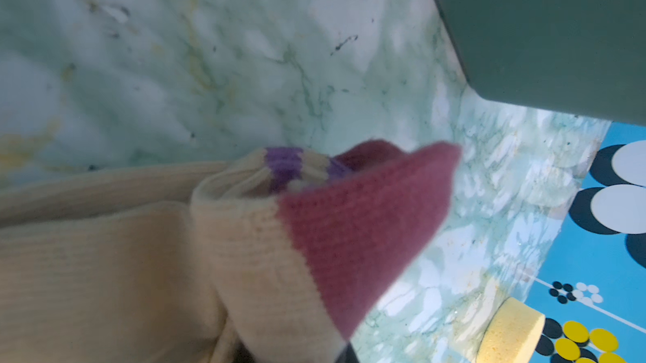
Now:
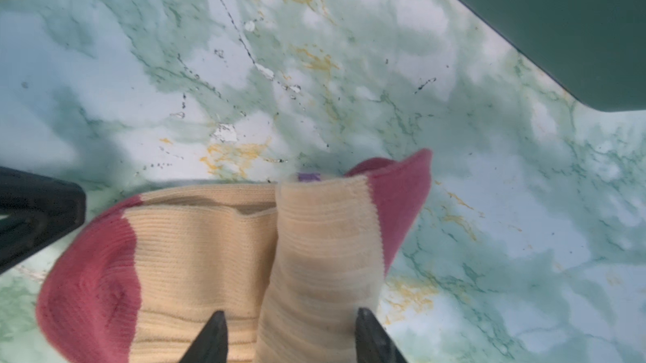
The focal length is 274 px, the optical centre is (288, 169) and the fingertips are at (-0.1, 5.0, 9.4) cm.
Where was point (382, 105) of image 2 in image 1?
[286, 69]
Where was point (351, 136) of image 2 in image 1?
[234, 118]
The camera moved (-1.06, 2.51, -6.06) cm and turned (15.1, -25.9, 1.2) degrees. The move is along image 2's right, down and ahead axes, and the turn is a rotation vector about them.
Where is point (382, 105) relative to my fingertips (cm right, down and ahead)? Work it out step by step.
Match in image 1: (286, 69)
Lens distortion: small
With the camera's turn undone = (286, 69) rotated by (-15.1, 25.9, -1.2) degrees = (414, 139)
Parallax in y = 139 - 105 = 34 px
Pixels from centre = 139 - 169 = -30 px
Depth = (focal length · move down - pixels from centre · move ahead) / parallax = (274 · 2.51 - (-30) · (-6.06)) / 34 = (687.74 - 181.8) / 34 = 505.94 / 34 = 14.9 cm
Right of the camera ≈ 5.1 cm
Down from the camera ≈ -3.3 cm
From the fingertips = (right, down, depth) - fingertips = (5.1, -3.3, 14.9) - (-0.1, 5.0, 9.4) = (5.2, -8.3, 5.5) cm
Between the fingers? no
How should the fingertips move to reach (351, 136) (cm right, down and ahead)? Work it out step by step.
Match in image 1: (234, 118)
Lens distortion: small
With the camera's turn undone = (234, 118) rotated by (-15.1, 25.9, -1.2) degrees = (360, 192)
Parallax in y = 192 - 136 = 56 px
Pixels from centre = 192 - 169 = 23 px
Depth = (focal length · move down - pixels from centre · move ahead) / parallax = (274 · 2.51 - 23 · (-6.06)) / 56 = (687.74 - (-139.38)) / 56 = 827.12 / 56 = 14.8 cm
Right of the camera = (x - centre x) · depth / focal length = (351 - 288) · 14.8 / 274 = 3.4 cm
Down from the camera = (y - centre y) · depth / focal length = (136 - 169) · 14.8 / 274 = -1.8 cm
From the fingertips = (right, down, depth) - fingertips = (3.4, -1.8, 14.8) - (-0.1, 5.0, 9.4) = (3.5, -6.8, 5.4) cm
Between the fingers? no
